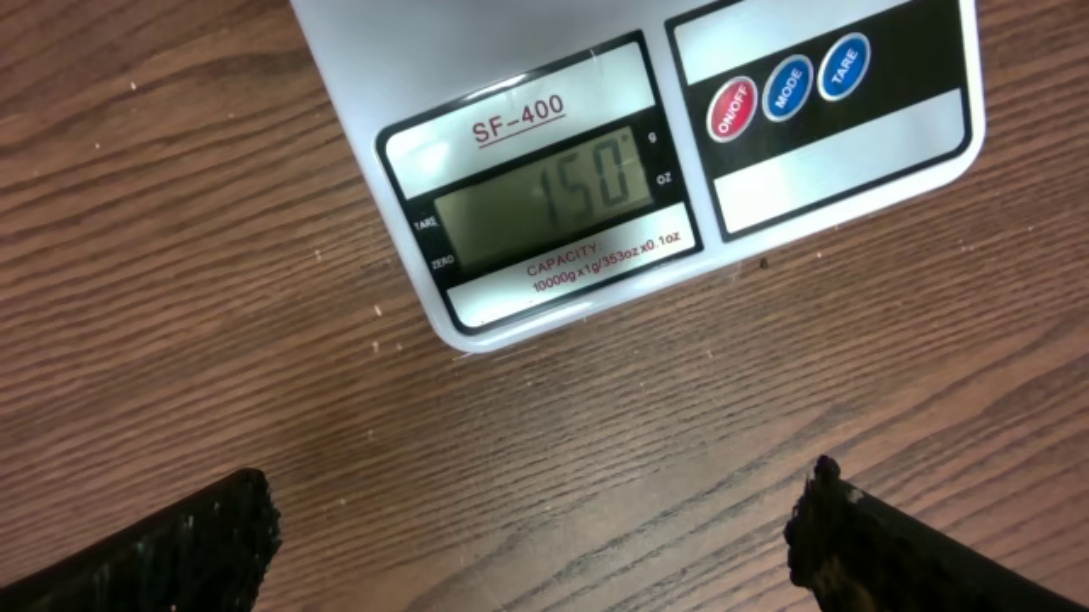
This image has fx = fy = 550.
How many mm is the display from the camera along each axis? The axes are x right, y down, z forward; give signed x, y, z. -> (-5, -25, 139)
